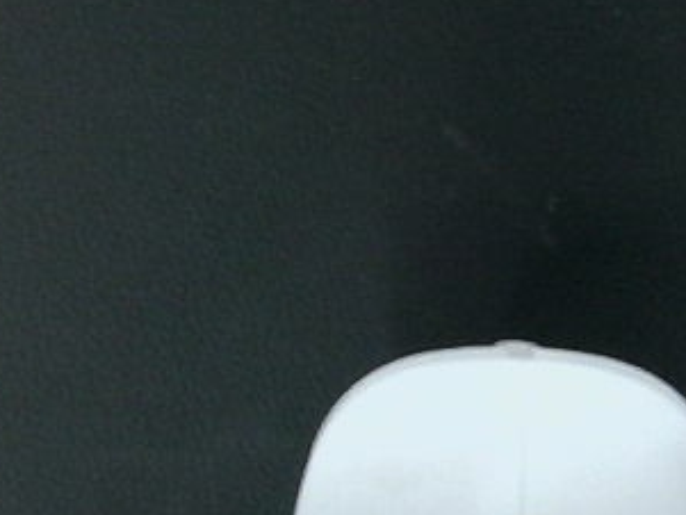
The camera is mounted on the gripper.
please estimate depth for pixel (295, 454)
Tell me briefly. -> About 0.185 m.
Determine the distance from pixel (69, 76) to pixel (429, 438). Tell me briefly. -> Approximately 0.089 m.
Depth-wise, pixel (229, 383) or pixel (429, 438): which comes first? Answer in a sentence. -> That would be pixel (429, 438).
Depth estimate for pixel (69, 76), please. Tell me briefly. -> Around 0.180 m.
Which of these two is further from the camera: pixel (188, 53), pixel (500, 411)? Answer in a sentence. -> Pixel (188, 53) is the farther one.
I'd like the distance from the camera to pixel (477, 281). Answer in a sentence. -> It's 0.182 m away.
